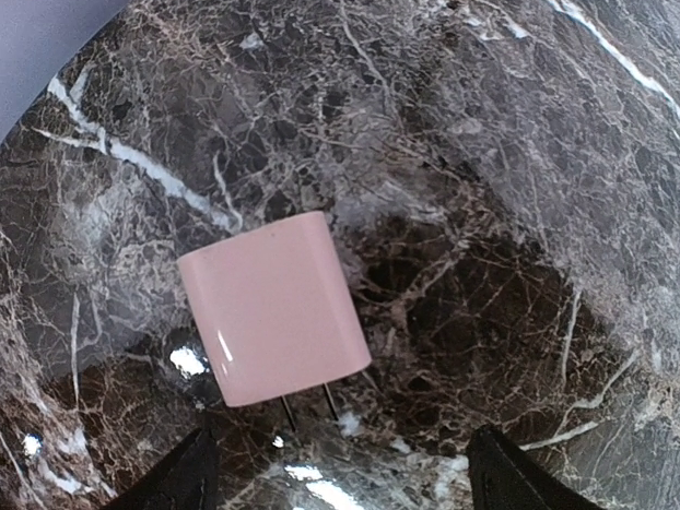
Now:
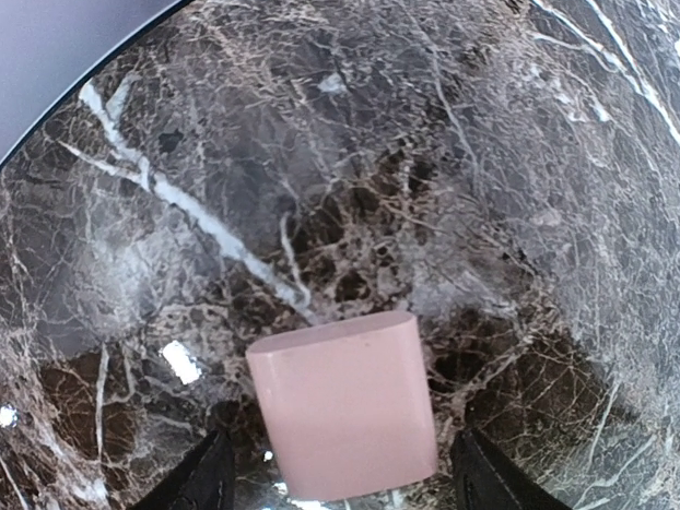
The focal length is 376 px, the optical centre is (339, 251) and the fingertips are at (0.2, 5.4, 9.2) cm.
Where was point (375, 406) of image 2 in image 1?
[289, 293]
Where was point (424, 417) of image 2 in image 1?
[341, 302]
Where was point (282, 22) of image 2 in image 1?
[208, 0]
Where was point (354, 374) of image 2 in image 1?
[265, 262]
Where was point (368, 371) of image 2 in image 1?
[278, 259]
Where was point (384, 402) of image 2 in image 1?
[297, 288]
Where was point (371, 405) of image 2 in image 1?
[285, 292]
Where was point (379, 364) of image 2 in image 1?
[288, 251]
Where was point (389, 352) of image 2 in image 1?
[294, 239]
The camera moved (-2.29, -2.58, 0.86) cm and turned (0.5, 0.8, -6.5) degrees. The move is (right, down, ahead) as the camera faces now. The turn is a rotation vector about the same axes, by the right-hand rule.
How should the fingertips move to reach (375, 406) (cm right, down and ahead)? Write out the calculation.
Match in image 1: (289, 293)
Lens distortion: too large to triangulate
Depth by eye ≈ 8.1 cm
Right of the camera ≈ 0.8 cm
Down from the camera ≈ 3.5 cm
Offset = (right, down, depth) - fingertips = (0.8, 3.5, 8.1) - (0.2, 5.4, 9.2) = (0.6, -1.9, -1.1) cm
Would closing now pinch that exact spot? no
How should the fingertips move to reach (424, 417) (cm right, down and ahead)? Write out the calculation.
Match in image 1: (341, 302)
Lens distortion: too large to triangulate
Depth by eye ≈ 8.2 cm
Right of the camera ≈ 2.0 cm
Down from the camera ≈ 4.0 cm
Offset = (right, down, depth) - fingertips = (2.0, 4.0, 8.2) - (0.2, 5.4, 9.2) = (1.8, -1.4, -1.0) cm
Would closing now pinch that exact spot? maybe
